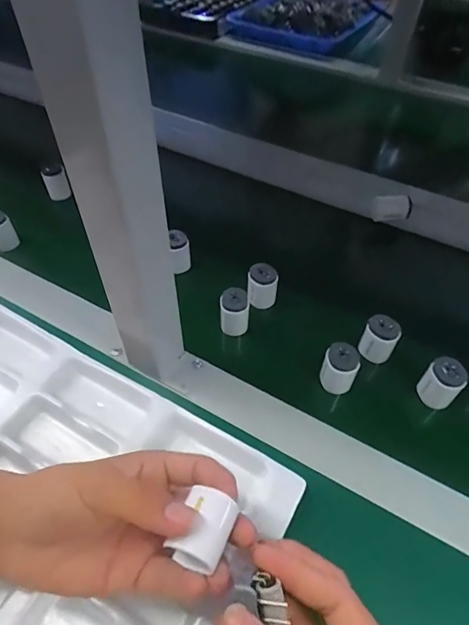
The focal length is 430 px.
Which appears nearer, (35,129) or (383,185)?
(383,185)

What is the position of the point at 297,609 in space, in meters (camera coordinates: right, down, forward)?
(0.036, 0.168, 0.241)

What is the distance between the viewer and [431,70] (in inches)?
32.40

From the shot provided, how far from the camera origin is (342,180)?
614 mm

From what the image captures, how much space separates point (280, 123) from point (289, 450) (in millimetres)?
1355

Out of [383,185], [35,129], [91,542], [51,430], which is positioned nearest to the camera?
[91,542]

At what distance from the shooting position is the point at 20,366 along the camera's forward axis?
378mm

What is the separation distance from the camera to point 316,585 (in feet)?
0.721

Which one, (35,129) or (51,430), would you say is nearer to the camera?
(51,430)

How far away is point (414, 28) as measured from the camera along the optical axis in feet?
2.370

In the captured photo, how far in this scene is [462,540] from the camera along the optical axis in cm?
32.0

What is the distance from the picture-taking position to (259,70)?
45.36 inches

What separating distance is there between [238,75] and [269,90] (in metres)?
0.163

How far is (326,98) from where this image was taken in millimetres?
1365

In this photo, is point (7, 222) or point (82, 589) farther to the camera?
point (7, 222)

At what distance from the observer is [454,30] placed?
0.757 m

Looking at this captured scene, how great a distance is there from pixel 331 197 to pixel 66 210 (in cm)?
37.3

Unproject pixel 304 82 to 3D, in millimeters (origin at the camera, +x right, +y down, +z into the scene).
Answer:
(209, -683, 1264)

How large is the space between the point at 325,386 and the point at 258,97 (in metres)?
1.159

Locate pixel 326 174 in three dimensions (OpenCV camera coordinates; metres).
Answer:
(0.130, -0.196, 0.604)

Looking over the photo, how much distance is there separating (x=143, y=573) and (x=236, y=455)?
106 mm

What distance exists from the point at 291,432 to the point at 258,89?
47.02 inches

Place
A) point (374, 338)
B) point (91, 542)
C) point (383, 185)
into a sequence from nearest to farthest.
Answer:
point (91, 542) → point (374, 338) → point (383, 185)
